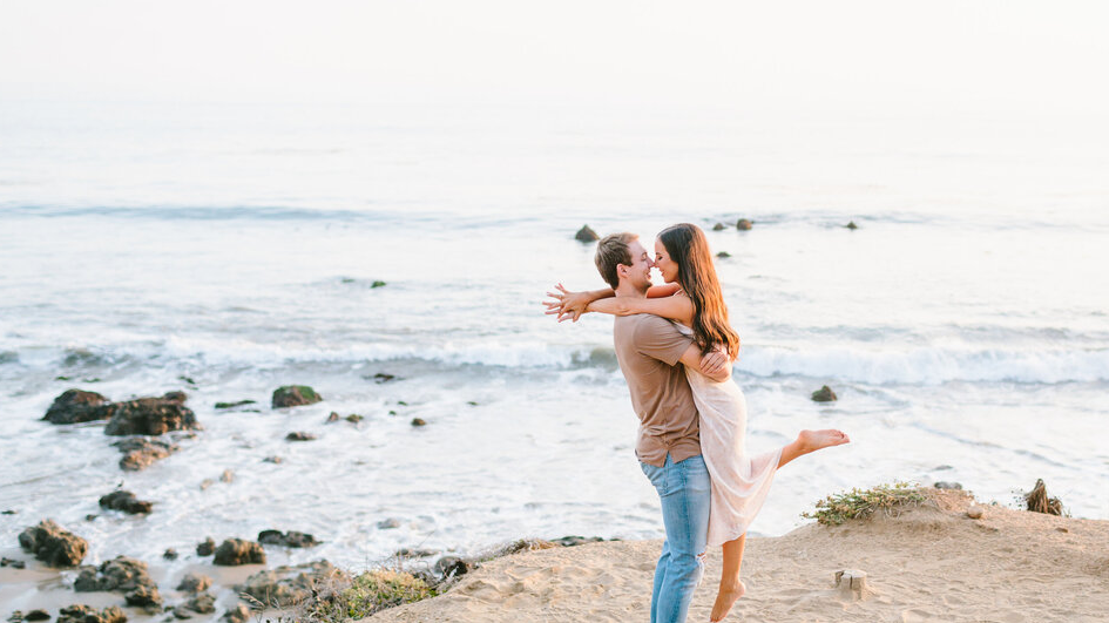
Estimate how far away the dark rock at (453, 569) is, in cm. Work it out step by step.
Edge pixels: (433, 570), (472, 562)
True size ≈ 30.4 cm
Size in pixels = √((472 - 433)² + (570 - 562)²) = 40 px
Focal length ≈ 930 px
Depth = focal length · true size / size in pixels = 930 · 30.4 / 40 = 706.8 cm
